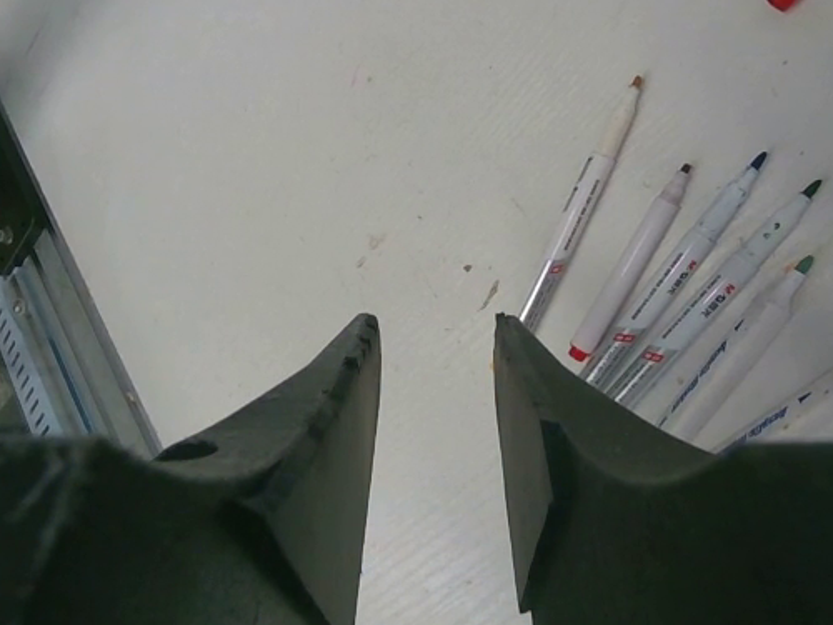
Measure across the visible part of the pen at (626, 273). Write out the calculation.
Real span ~ 8.7 cm
Endpoints: (576, 359), (690, 165)
Span in pixels = sqrt((690 - 576)**2 + (359 - 165)**2) = 225 px
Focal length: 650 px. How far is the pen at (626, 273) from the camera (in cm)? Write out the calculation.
Depth = focal length * real span / span in pixels = 650 * 8.7 / 225 = 25.1 cm
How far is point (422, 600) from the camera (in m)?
0.298
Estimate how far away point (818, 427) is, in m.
0.217
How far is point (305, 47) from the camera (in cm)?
35.0
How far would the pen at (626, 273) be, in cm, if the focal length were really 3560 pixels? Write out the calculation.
Depth = focal length * real span / span in pixels = 3560 * 8.7 / 225 = 137.7 cm
